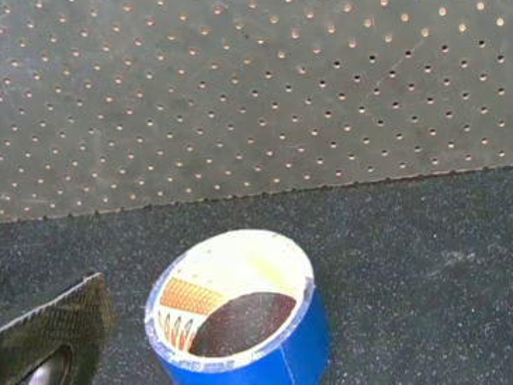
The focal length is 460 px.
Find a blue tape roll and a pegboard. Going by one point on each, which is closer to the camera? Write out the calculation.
Blue tape roll: pixel (288, 359), depth ~ 21.3 cm
Pegboard: pixel (395, 28), depth ~ 31.6 cm
Comparison: 21.3 < 31.6
Closer: blue tape roll
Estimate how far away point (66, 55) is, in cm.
34.5
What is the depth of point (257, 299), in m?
0.29
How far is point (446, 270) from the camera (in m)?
0.28
